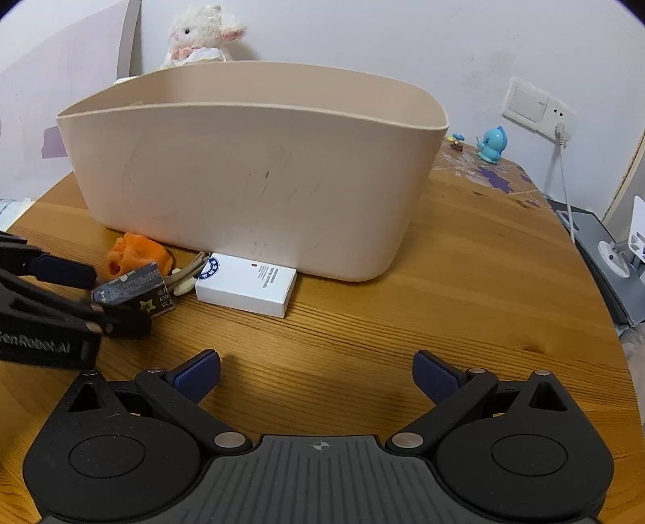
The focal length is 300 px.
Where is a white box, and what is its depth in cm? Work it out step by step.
Position in the image: (245, 284)
Edges: (239, 309), (250, 260)
Size in the image = √((250 − 239)² + (309 − 260)²) = 50 px
Real size ≈ 3.3 cm
Depth = focal length × real size / size in the image = 300 × 3.3 / 50 = 19.8 cm
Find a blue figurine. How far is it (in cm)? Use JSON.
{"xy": [496, 140], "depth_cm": 41.8}
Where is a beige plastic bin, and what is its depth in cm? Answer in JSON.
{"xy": [298, 166], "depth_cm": 13.8}
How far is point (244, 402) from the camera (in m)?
0.147
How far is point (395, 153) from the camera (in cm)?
12.6
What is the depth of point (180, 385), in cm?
9.0
